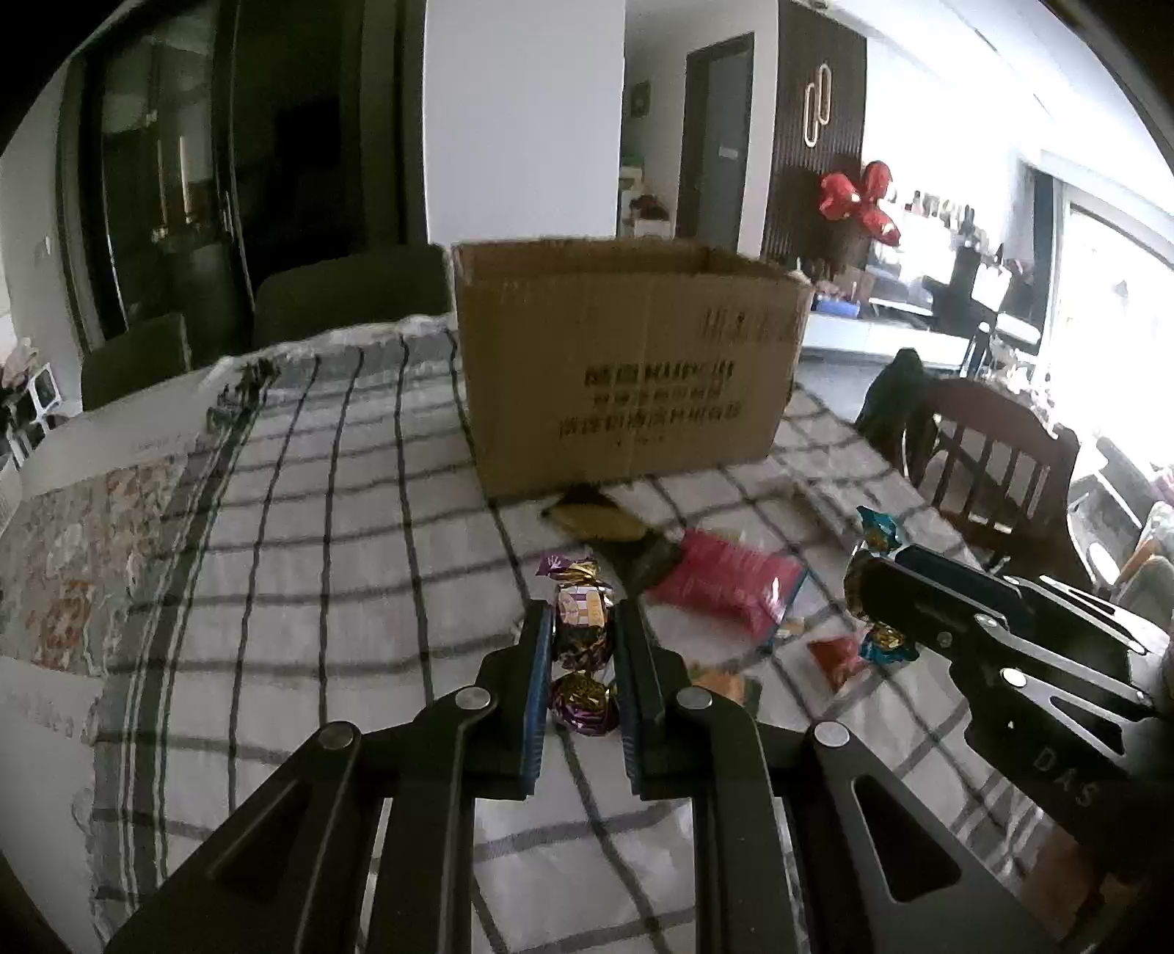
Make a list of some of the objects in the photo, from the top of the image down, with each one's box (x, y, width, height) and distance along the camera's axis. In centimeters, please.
cardboard box: [453, 239, 358, 258]; 24.6 cm
dark chair: [253, 245, 199, 104]; 61.9 cm
dark chair: [854, 348, 78, 121]; 43.5 cm
red candy wrapper: [648, 529, 159, 110]; 22.4 cm
red candy wrapper: [807, 636, 60, 57]; 19.5 cm

